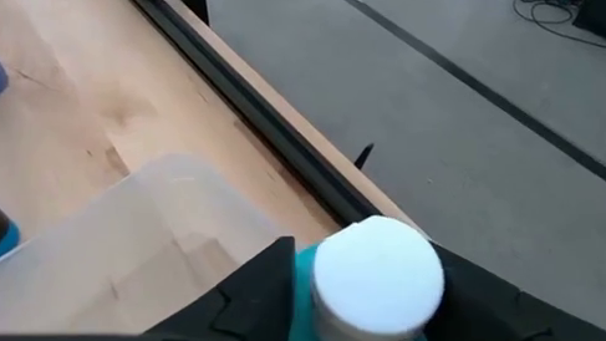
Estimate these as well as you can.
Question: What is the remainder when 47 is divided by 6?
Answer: The remainder is 5.

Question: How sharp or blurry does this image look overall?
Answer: Somewhat soft and blurry

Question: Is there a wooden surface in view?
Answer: Yes, there is

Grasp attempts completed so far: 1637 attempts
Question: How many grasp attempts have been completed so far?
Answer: So far, 1637 attempts have been completed.

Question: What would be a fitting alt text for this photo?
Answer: A gripper's view of a white-topped object beside a translucent container on a wooden table.

